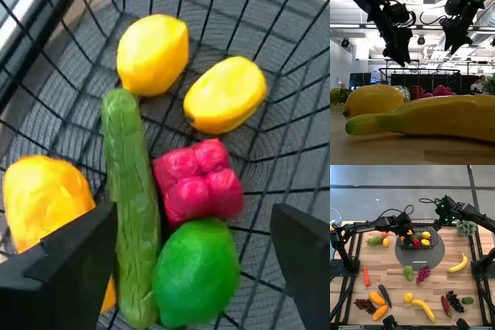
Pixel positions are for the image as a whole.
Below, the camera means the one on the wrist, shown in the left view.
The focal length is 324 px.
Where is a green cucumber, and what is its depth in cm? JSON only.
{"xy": [132, 199], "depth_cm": 20.6}
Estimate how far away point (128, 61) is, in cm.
23.2
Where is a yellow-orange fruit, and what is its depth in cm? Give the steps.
Location: (45, 199)
Edge pixels: (5, 213), (81, 174)
Size in the image = sqrt((81 - 5)**2 + (213 - 174)**2) = 85 px
Actual size ~ 5.2 cm
Depth = focal length * actual size / size in the image = 324 * 5.2 / 85 = 19.8 cm
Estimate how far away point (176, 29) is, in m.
0.24
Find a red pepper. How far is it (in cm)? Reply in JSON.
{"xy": [196, 179], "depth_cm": 19.3}
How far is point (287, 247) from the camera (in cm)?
9.5
